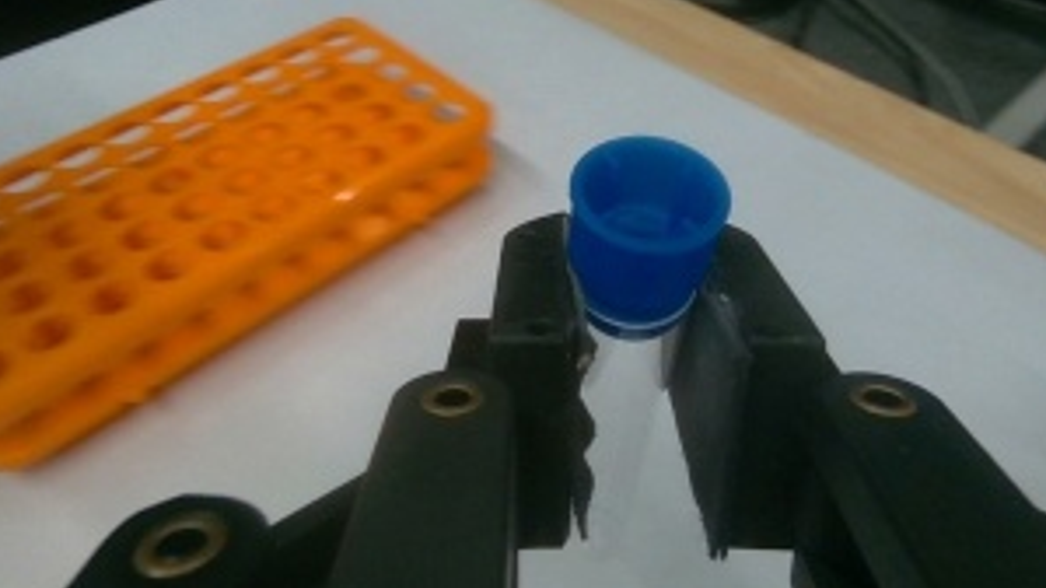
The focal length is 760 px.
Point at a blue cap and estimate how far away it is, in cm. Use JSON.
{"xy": [648, 194], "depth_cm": 8.9}
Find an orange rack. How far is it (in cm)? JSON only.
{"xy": [68, 278], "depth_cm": 28.4}
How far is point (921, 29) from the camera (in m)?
1.66
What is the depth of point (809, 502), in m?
0.07
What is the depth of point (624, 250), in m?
0.08
